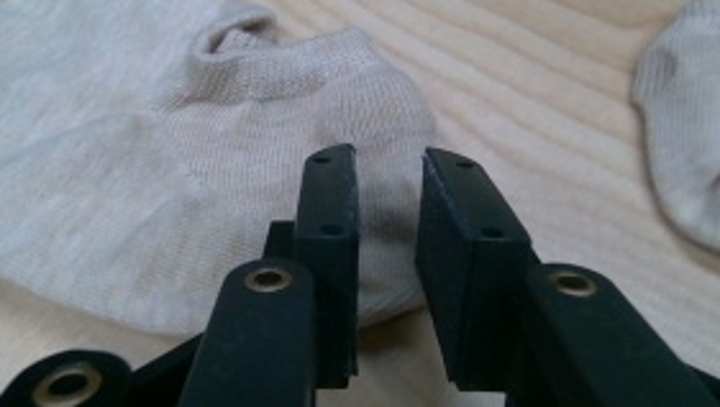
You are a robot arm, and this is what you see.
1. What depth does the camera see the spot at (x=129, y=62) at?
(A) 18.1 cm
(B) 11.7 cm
(B) 11.7 cm
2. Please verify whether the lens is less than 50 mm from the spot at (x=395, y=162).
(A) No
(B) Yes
(A) No
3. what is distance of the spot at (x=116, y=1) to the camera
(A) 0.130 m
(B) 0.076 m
(A) 0.130 m
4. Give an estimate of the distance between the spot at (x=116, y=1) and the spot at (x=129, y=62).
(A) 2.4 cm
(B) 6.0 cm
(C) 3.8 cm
(A) 2.4 cm
